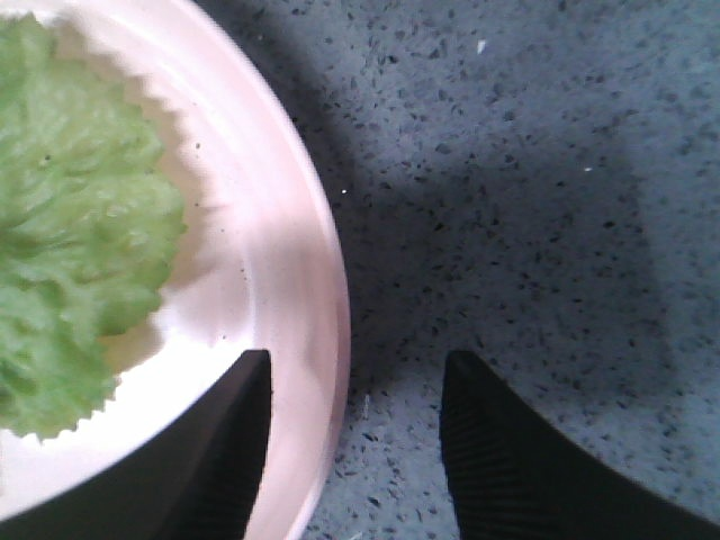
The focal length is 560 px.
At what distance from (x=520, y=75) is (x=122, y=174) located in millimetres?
107

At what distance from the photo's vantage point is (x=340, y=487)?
0.539 feet

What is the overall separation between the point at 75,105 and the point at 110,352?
67 mm

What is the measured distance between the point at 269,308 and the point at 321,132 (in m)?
0.05

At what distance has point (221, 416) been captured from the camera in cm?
8.9

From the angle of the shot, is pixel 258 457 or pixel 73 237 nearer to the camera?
pixel 258 457

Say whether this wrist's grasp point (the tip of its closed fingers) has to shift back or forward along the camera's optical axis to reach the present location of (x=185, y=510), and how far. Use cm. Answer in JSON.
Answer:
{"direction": "back", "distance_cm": 5.0}

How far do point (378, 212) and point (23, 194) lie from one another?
9.0 centimetres

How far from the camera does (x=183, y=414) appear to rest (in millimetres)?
88

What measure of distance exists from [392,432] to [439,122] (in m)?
0.09

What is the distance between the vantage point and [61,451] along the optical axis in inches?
6.53

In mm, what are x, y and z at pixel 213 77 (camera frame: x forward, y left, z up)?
(138, 36, 44)

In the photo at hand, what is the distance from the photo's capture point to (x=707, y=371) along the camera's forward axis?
0.506 ft

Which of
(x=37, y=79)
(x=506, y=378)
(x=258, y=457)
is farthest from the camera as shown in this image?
(x=506, y=378)

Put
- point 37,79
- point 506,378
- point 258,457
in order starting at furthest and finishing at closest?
point 506,378 → point 37,79 → point 258,457

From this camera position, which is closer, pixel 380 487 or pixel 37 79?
pixel 37 79

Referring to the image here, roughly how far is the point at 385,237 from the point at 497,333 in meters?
0.04

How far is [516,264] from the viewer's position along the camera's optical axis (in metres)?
0.15

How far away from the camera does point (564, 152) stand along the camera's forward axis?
152 millimetres

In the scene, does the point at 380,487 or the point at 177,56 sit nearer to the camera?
the point at 177,56

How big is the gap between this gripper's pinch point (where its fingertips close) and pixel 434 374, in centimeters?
4.5

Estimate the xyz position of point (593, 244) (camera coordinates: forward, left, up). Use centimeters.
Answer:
(15.3, -6.4, 0.2)

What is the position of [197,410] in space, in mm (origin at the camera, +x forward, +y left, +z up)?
(89, 26, -25)

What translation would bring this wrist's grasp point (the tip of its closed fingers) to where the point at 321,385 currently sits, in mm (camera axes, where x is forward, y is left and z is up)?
(27, 10, -5)

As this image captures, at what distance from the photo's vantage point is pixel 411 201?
0.508 feet

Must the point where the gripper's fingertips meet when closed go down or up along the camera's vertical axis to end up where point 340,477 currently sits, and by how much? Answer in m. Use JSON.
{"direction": "down", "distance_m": 0.036}

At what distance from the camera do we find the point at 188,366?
6.31 inches
